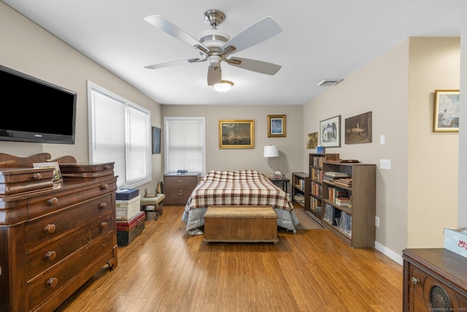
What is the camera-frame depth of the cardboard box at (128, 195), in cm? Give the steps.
Opposite edges: (115, 194), (139, 194)
True size across the line of sight ≈ 33.7 cm
Size in the image = 139 - 115 = 24 px
Focal length ≈ 210 px
Depth = focal length × true size / size in the image = 210 × 33.7 / 24 = 294.9 cm
